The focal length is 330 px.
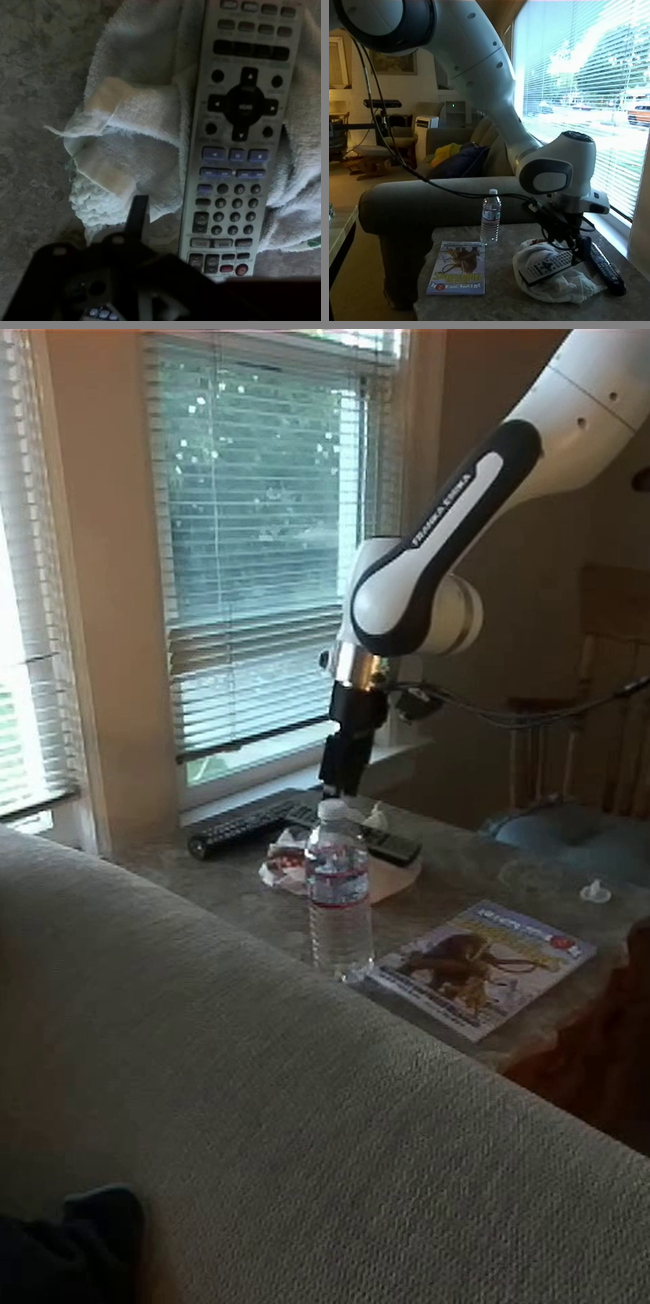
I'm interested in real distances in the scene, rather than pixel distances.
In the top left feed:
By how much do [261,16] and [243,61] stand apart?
0.074ft

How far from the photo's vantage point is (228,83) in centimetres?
16.6

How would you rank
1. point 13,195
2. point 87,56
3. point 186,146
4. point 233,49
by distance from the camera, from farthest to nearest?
point 13,195 > point 87,56 > point 186,146 > point 233,49

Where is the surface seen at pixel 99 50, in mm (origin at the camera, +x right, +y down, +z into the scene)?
(-34, -62, 188)

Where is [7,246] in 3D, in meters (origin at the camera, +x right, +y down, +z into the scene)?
(-0.119, 0.067, 0.261)

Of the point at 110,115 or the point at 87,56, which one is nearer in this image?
the point at 110,115

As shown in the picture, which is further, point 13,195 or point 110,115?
point 13,195

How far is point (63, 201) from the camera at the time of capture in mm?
247

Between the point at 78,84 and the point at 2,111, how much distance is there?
2.05 inches

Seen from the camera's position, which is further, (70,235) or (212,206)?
(70,235)

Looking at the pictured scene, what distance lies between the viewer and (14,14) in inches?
7.54

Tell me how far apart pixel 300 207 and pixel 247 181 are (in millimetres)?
53

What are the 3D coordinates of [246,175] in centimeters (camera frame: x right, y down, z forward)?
(4.8, 0.9, 18.1)

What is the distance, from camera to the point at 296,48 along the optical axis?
0.539 feet

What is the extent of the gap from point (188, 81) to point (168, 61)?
0.95 inches

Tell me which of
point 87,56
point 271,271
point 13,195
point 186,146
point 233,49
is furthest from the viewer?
point 271,271

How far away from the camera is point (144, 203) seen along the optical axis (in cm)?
14.4

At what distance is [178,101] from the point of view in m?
0.179

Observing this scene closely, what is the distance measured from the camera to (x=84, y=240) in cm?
26.5

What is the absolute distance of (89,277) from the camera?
0.112m

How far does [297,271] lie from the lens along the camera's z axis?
0.305 m

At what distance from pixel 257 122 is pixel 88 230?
0.145 meters

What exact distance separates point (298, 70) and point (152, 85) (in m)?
0.079
